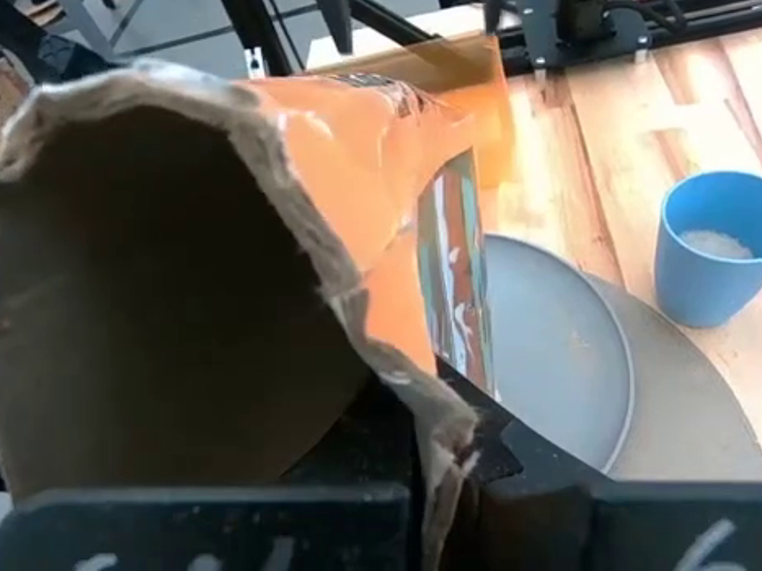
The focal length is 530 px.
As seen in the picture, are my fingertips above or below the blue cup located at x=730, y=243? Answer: The fingertips appear below the blue cup located at x=730, y=243 in the picture.
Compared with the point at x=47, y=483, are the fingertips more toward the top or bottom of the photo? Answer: The fingertips are closer to the top edge than the point at x=47, y=483.
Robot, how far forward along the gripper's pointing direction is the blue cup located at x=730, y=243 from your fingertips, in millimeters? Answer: Around 275 mm forward.
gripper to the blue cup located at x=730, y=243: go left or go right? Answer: The blue cup located at x=730, y=243? right.
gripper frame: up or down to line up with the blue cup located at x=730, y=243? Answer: Shift down.
